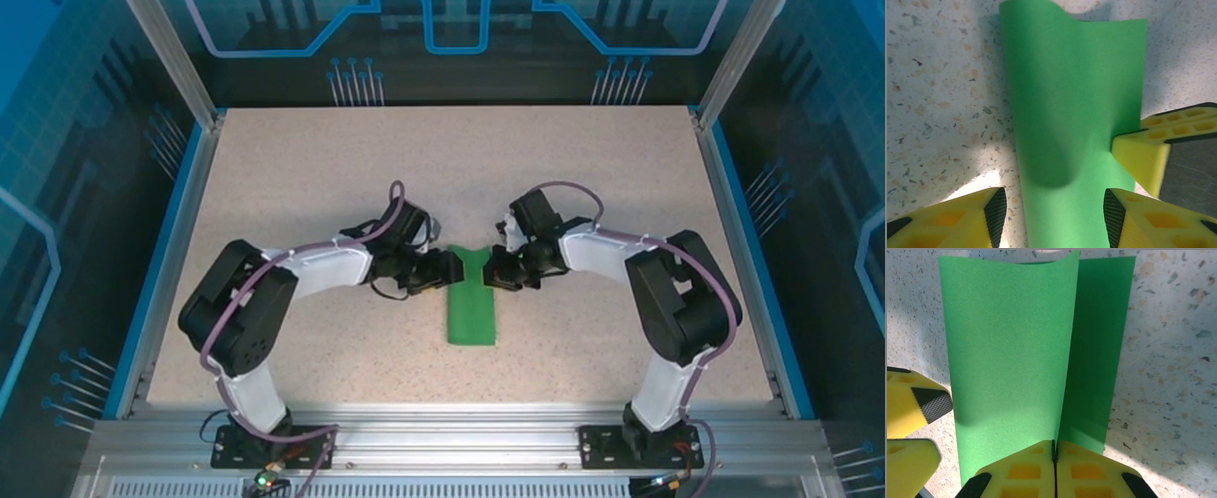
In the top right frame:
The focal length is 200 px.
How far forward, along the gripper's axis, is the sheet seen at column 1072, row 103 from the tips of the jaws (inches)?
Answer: approximately 1.3 inches
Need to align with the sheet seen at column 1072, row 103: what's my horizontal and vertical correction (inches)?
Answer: 0.4 inches to the right, 1.3 inches up
